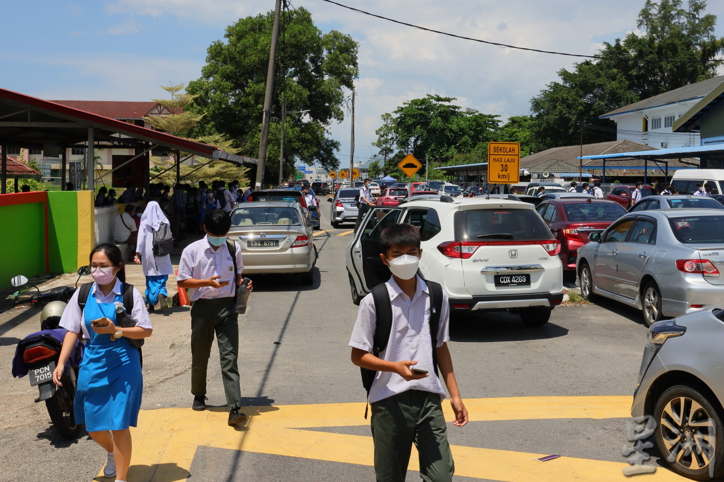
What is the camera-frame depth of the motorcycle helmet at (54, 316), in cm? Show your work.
Opposite edges: (56, 300), (46, 329)
Real size across the view: about 25.4 cm
Apparent size = sqrt((56 - 46)^2 + (329 - 300)^2) = 31 px
Focal length: about 720 px
Depth = focal length * real size / apparent size = 720 * 25.4 / 31 = 589.9 cm
